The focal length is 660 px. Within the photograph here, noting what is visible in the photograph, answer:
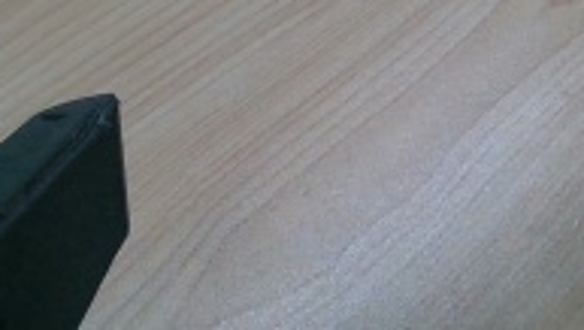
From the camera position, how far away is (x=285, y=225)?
145mm

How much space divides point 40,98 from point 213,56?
0.05 metres

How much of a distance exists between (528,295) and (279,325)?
0.05 metres

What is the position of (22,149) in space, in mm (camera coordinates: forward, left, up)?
(78, 32, 2)

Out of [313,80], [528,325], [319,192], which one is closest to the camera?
[528,325]

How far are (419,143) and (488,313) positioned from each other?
43 millimetres

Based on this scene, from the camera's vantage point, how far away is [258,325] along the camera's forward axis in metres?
0.13

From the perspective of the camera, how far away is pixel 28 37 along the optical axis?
198mm

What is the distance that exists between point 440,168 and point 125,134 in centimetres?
7.8

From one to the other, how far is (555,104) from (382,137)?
1.64 inches

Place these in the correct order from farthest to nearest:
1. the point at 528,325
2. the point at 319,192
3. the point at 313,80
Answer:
1. the point at 313,80
2. the point at 319,192
3. the point at 528,325

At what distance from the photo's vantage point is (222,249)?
0.469 feet

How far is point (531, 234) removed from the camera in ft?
0.44

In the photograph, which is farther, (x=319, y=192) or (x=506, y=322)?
(x=319, y=192)

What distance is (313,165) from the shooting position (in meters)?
0.15

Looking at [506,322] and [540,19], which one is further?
[540,19]

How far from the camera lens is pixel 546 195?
5.48 inches

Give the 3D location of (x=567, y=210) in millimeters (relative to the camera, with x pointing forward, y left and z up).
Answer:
(136, -57, -9)

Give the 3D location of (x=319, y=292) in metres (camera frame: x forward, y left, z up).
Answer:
(0.134, -0.006, -0.025)

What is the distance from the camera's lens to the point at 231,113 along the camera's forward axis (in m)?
0.17

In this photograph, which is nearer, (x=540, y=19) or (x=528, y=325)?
(x=528, y=325)

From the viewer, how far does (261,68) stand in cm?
17.5

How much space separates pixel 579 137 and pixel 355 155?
0.167ft
